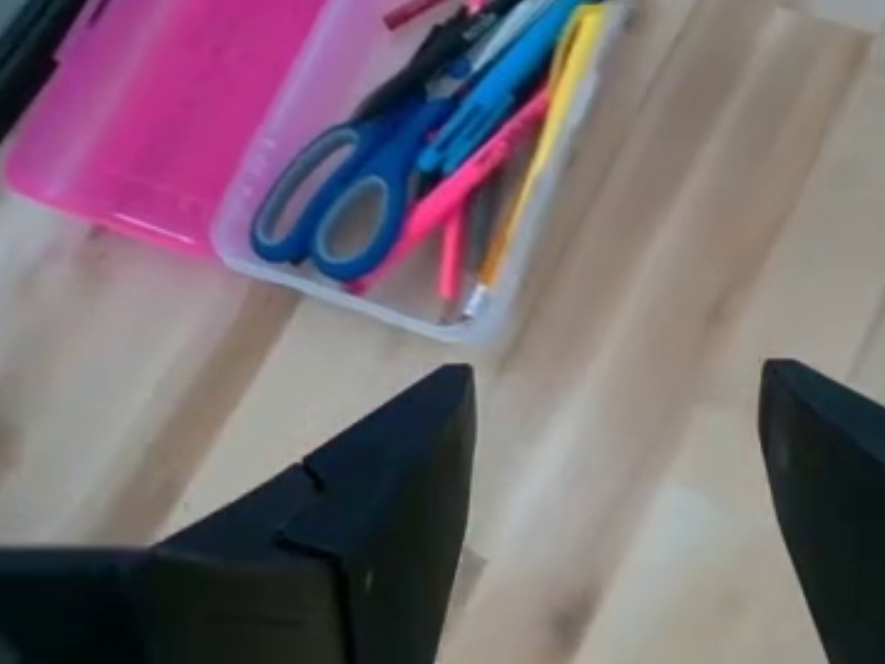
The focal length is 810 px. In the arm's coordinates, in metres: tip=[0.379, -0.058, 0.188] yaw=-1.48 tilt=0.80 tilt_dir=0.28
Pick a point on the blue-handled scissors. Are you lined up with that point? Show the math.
Blue-handled scissors: at (384, 140)
Where the gripper would land if lowered straight down: (683, 542)
Gap right in the image ≈ -0.116 m
Gap up in the image ≈ 0.165 m
Image right, in the arm's axes = (cos(yaw), sin(yaw)) = (cos(-1.48), sin(-1.48)) = (0.091, -0.996)
Image up, in the arm's axes = (-sin(yaw), cos(yaw)) = (0.996, 0.091)
Move = gap right × image right + gap up × image up = -0.116 × (0.091, -0.996) + 0.165 × (0.996, 0.091) = (0.154, 0.131) m
Target = tip + move = (0.379, -0.058) + (0.154, 0.131) = (0.533, 0.073) m
Distance to move = √(0.154² + 0.131²) = 0.202 m
Lined up (within 0.02 m)? 0.202 ≥ 0.02, so no
